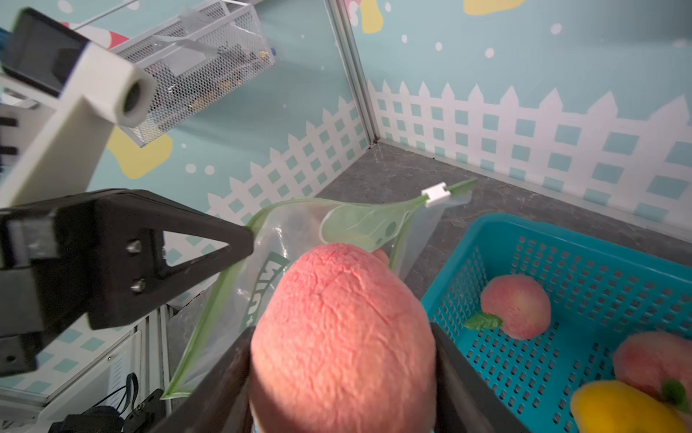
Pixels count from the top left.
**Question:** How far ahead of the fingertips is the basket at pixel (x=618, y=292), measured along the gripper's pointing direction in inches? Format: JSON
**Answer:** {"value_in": 5.2}

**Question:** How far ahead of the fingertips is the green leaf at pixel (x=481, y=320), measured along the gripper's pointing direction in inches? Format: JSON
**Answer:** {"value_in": 6.4}

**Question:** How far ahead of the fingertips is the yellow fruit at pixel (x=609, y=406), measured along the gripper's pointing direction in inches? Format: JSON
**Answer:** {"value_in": 2.3}

